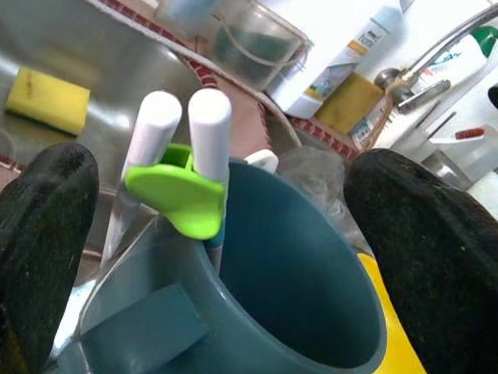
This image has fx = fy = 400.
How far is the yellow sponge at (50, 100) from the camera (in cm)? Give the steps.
Real size ≈ 9.2 cm
Edges: (12, 87), (85, 113)
Size in pixels = √((85 − 12)² + (113 − 87)²) = 77 px
Distance from the camera = focal length × real size ÷ size in pixels = 400 × 9.2 ÷ 77 = 47.8 cm
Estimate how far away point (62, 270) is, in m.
0.079
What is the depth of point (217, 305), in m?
0.103
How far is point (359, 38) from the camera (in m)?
0.512
